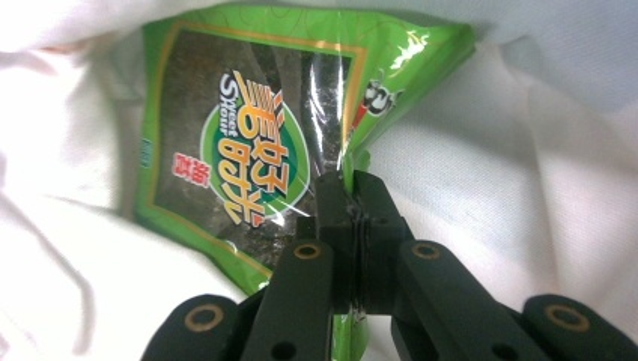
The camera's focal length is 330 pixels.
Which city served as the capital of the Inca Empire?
Cusco served as the capital of the Inca Empire.

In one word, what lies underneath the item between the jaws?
Fabric

Which one is closer to the lens, the spot at (429,164) or the spot at (279,244), in this image?
The spot at (279,244)

For the log: distance between the spot at (429,164) and the spot at (139,307) in inches? Round it.
Around 5 inches

Is the point at (527,151) more than 2.4 inches from where the picture was taken? True or false?
True

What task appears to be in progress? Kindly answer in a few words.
Grasping a packaged item

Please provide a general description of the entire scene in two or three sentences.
A black gripper with round metal-ringed holes is closed on the edge of a shiny green packet with a dark centre and colourful Chinese lettering. The packet rests on loosely folded white fabric, which fills most of the background.

